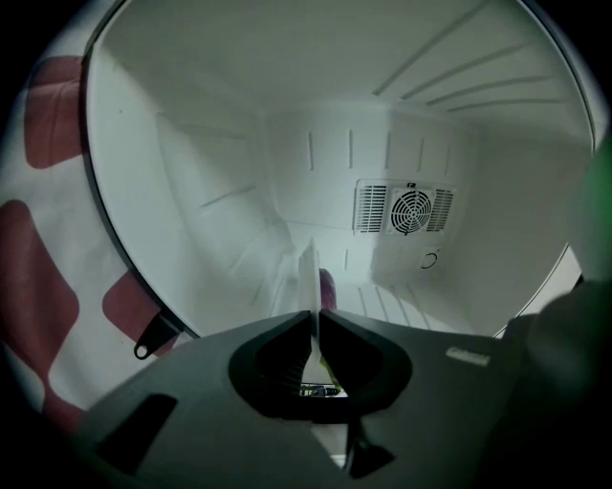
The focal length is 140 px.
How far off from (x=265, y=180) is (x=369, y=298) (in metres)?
0.315

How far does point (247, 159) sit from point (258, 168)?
1.28 inches

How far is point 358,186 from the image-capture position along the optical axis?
22.9 cm

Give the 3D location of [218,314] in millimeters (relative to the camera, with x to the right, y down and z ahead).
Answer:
(-81, 65, 110)

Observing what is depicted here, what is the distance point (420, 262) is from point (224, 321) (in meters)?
0.400

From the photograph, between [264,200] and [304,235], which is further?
[304,235]

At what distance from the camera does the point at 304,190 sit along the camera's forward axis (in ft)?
0.788

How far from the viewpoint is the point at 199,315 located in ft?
0.298

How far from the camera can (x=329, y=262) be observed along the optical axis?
32.1 cm

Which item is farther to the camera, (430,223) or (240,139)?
(430,223)

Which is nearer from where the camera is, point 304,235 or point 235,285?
point 235,285

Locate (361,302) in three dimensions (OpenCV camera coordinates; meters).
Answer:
(0.117, 0.130, 0.292)

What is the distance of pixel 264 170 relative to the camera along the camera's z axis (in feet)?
0.695

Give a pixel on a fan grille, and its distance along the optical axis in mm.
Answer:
(412,211), 238 mm

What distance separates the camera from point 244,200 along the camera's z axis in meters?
0.164

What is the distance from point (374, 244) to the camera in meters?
0.289

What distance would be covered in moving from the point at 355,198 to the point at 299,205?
0.099 meters

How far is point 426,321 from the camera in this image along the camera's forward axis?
0.222 metres
